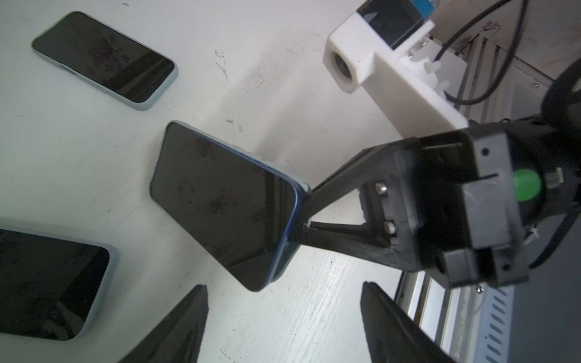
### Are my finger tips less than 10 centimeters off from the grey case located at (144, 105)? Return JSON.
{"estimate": false}

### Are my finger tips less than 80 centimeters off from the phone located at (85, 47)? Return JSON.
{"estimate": true}

